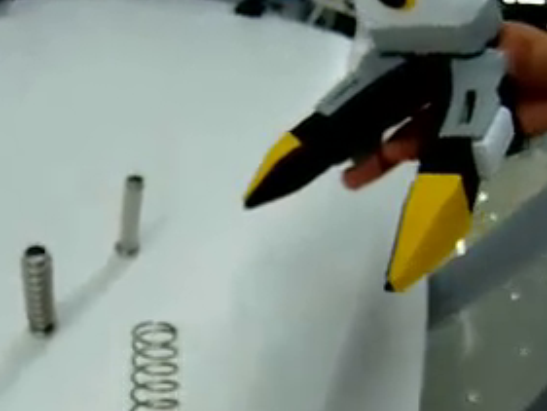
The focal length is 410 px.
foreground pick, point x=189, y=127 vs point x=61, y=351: point x=61, y=351
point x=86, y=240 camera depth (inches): 10.3
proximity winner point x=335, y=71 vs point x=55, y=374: point x=55, y=374
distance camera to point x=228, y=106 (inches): 21.5
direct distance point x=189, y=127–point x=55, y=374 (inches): 12.9
